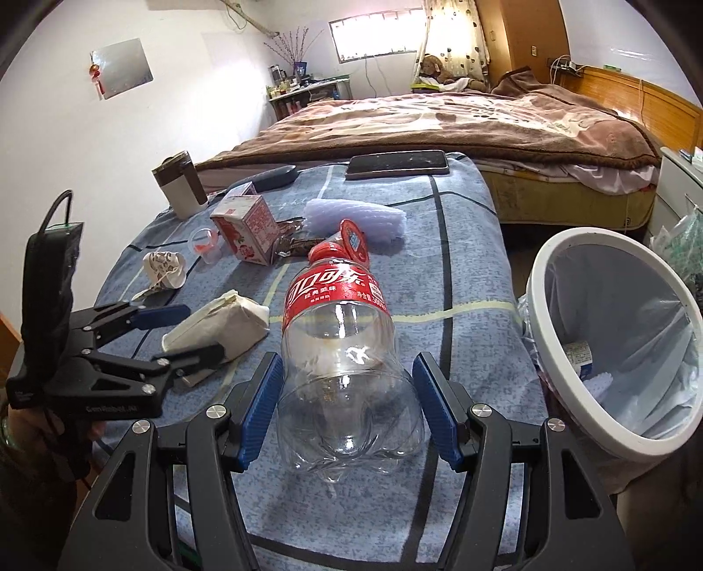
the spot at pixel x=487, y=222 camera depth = 245 mm
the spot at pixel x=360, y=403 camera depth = 93 mm
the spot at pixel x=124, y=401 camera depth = 102 mm
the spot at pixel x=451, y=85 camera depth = 1723 mm
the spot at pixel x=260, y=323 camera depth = 199 mm
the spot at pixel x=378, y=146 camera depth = 660 mm
